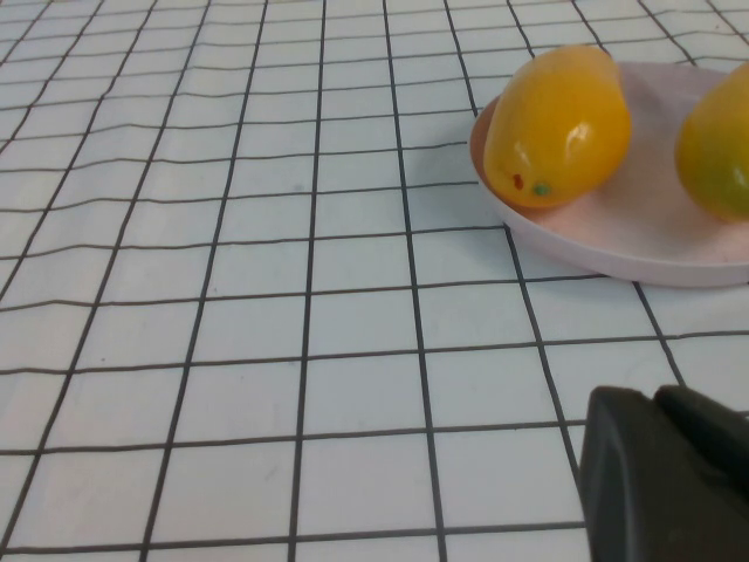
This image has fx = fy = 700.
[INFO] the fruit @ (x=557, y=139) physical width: 6 centimetres
